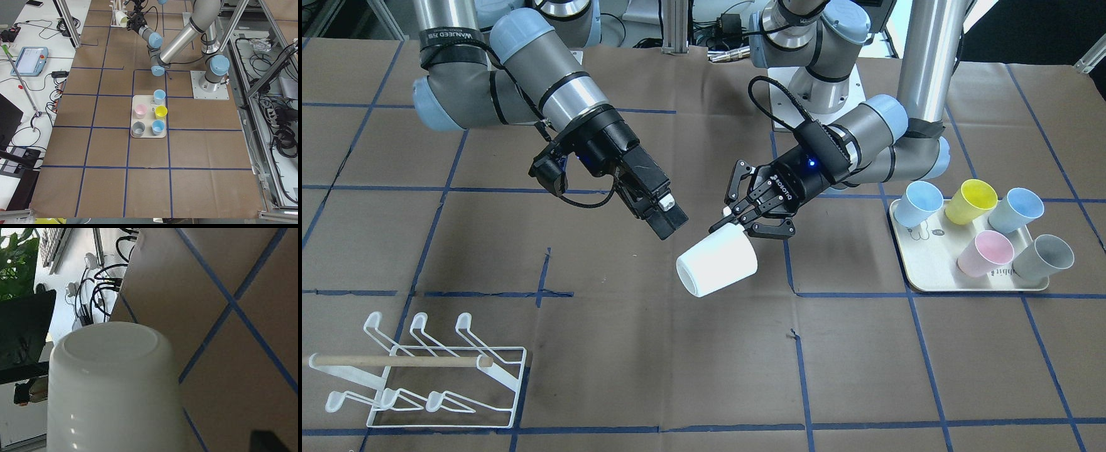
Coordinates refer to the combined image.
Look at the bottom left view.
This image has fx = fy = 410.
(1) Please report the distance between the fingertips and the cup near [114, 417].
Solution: roughly 0.034 m
